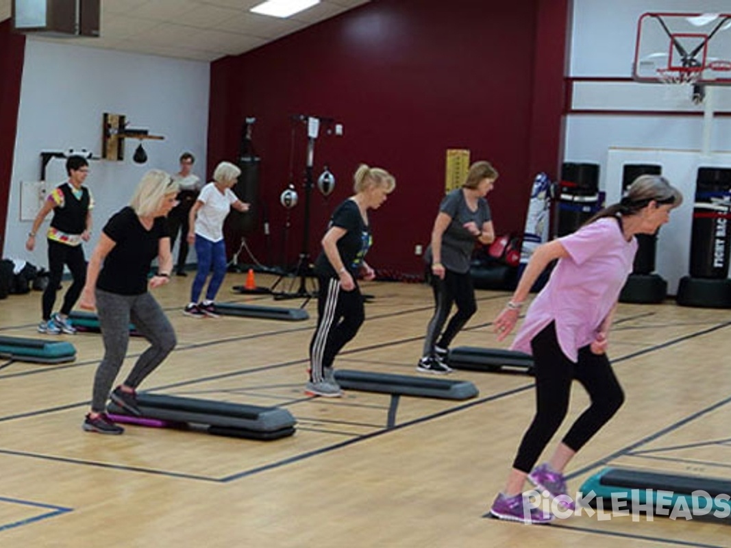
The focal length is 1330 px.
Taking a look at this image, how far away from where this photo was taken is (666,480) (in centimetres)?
586

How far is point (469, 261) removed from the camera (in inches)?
372

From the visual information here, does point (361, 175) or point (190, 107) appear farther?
point (190, 107)

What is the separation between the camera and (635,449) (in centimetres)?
717

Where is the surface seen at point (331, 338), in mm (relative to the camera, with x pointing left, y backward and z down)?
(209, -8249, 398)

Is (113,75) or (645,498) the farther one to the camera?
(113,75)

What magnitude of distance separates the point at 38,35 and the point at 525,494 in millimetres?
6835

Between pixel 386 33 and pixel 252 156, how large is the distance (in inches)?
98.8

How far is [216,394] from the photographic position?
27.8 ft

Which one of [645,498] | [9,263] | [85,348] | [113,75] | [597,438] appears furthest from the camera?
[113,75]

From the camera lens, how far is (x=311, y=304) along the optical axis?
14.6 meters

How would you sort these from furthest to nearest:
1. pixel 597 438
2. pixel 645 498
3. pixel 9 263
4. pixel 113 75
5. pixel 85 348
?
1. pixel 113 75
2. pixel 9 263
3. pixel 85 348
4. pixel 597 438
5. pixel 645 498

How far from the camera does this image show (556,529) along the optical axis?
5.44 m

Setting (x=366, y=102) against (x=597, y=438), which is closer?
(x=597, y=438)

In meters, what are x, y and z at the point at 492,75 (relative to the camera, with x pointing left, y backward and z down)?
(-1.69, -17.72, -2.65)

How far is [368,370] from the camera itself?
9.75 m

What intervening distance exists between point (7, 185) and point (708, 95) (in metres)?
8.34

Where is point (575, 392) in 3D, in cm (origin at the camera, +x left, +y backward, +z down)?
(-143, -910, 81)

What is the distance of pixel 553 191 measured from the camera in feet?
55.7

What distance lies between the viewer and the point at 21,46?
1498cm

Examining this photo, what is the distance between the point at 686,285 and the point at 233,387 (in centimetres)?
853

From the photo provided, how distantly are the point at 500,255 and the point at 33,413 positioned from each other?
33.6 feet

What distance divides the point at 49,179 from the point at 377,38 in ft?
16.6
